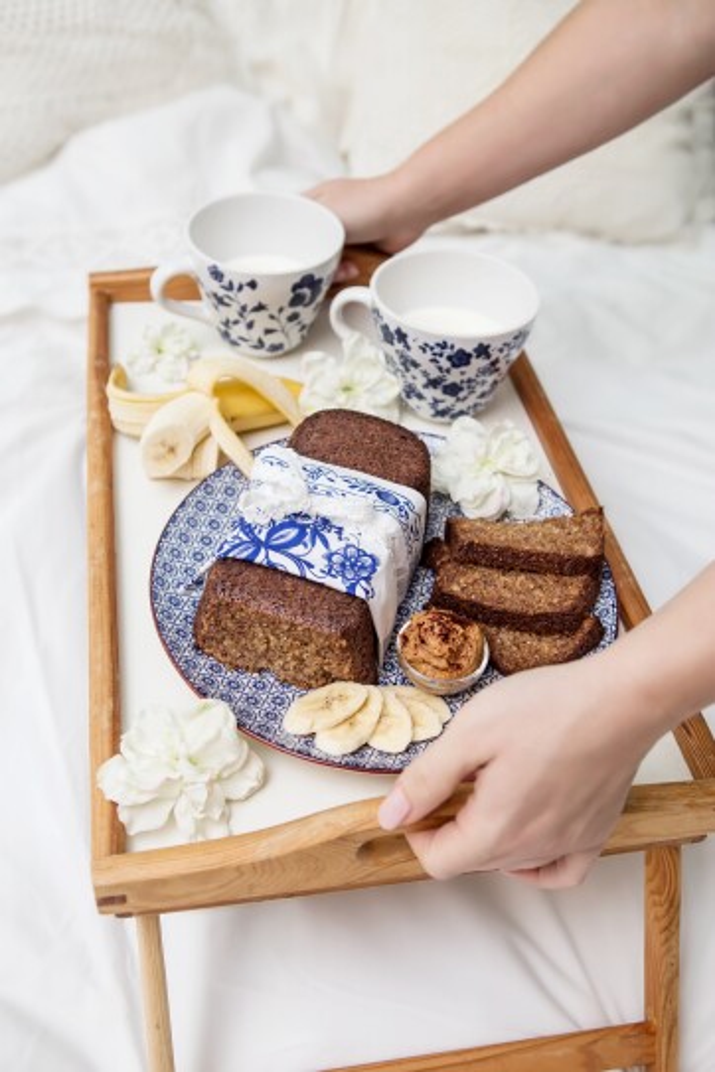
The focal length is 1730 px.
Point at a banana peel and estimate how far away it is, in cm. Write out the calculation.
Position in the image: (222, 417)
Opposite edges: (113, 425), (297, 397)
Size in the image = √((297 - 113)² + (425 - 397)²) = 186 px
Real size ≈ 12.2 cm
Distance from the camera = focal length × real size / size in the image = 1730 × 12.2 / 186 = 113.5 cm
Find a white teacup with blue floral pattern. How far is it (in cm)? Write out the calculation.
Position in the image: (445, 324)
Opposite edges: (340, 293), (520, 350)
Size in the image = √((520 - 340)² + (350 - 293)²) = 189 px
Real size ≈ 12.8 cm
Distance from the camera = focal length × real size / size in the image = 1730 × 12.8 / 189 = 117.2 cm
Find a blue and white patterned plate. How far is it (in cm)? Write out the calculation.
Position in the image: (265, 688)
Opposite edges: (155, 609), (613, 640)
Size in the image = √((613 - 155)² + (640 - 609)²) = 459 px
Real size ≈ 26.6 cm
Distance from the camera = focal length × real size / size in the image = 1730 × 26.6 / 459 = 100.3 cm
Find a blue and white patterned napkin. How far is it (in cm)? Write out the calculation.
Position in the image: (330, 530)
Opposite edges: (243, 492), (413, 567)
Size in the image = √((413 - 243)² + (567 - 492)²) = 186 px
Real size ≈ 10.6 cm
Distance from the camera = focal length × real size / size in the image = 1730 × 10.6 / 186 = 98.6 cm
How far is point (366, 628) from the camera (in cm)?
96.6
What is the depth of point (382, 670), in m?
0.99
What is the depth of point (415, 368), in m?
1.14
